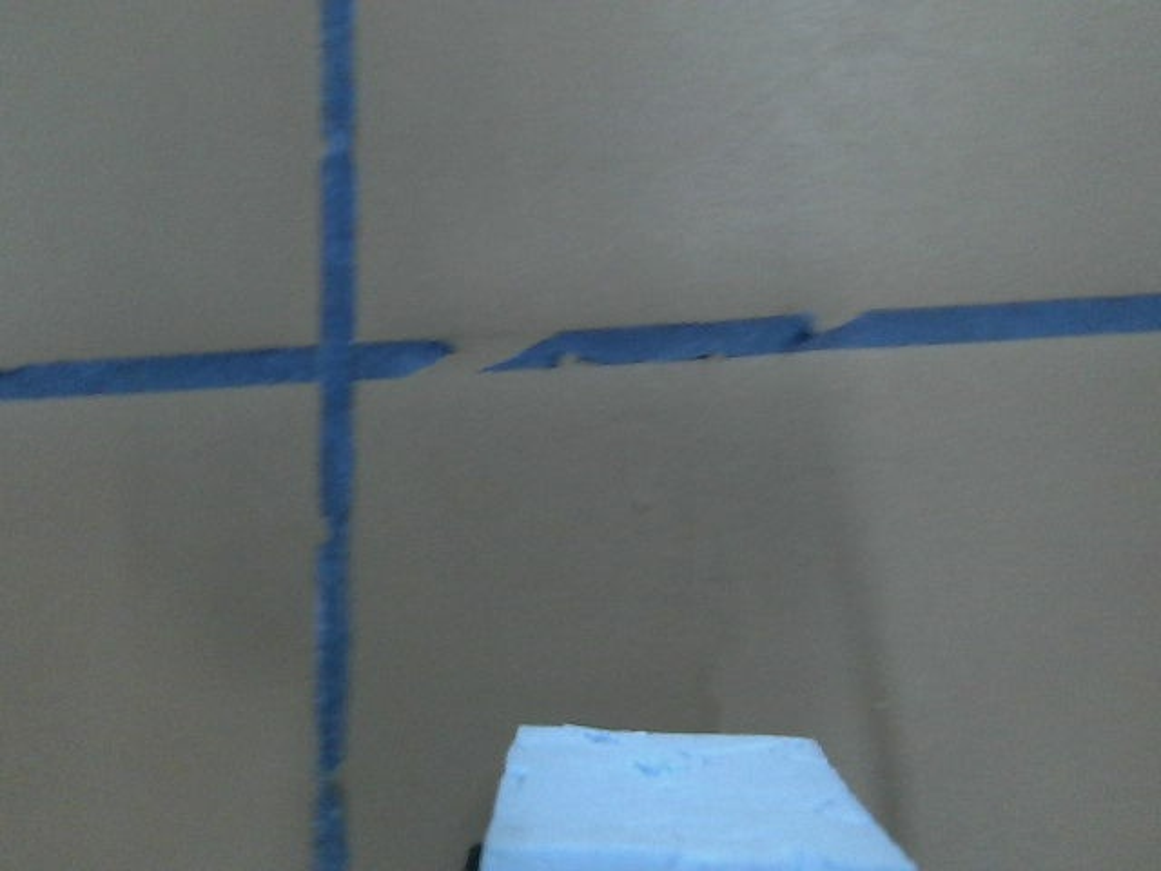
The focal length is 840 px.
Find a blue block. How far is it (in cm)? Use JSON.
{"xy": [594, 799], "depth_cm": 13.4}
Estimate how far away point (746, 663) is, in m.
0.21
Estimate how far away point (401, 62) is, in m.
0.24
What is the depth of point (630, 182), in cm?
22.9
